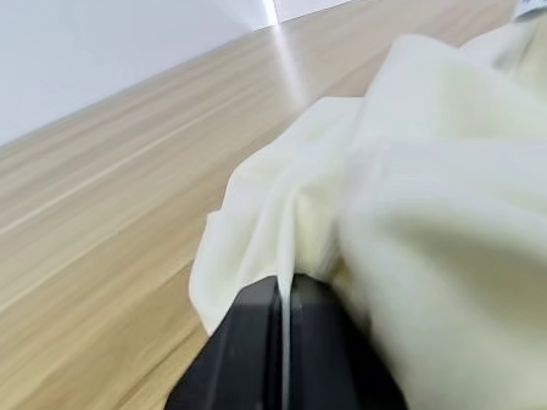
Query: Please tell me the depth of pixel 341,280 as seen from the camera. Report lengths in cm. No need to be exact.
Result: 8
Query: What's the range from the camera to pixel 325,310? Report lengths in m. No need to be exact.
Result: 0.07
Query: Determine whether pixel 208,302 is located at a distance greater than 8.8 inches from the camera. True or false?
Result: False.
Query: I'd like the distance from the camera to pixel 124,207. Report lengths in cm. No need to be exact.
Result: 27
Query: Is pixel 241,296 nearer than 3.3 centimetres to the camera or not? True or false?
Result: False.
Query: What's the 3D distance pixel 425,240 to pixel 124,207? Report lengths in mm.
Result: 240
